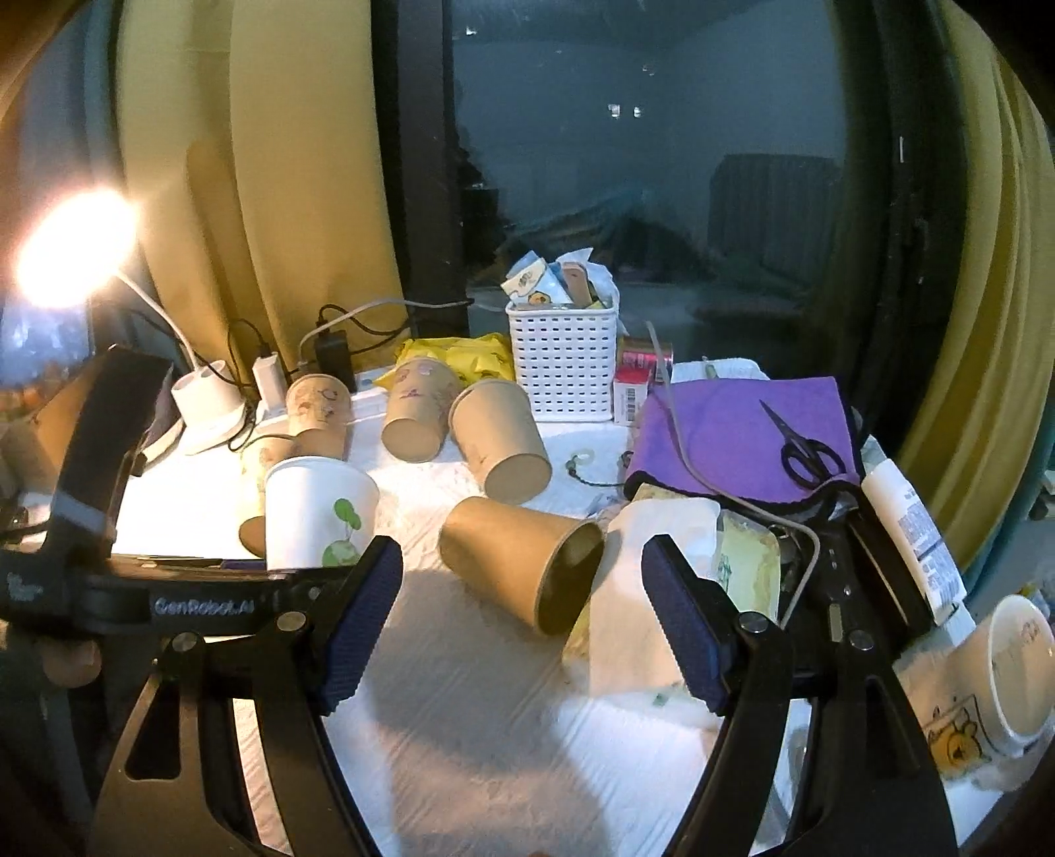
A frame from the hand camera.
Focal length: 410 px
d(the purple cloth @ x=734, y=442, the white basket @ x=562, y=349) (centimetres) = 17
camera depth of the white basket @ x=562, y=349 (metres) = 0.37
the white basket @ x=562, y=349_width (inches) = 4
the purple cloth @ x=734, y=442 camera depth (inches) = 12
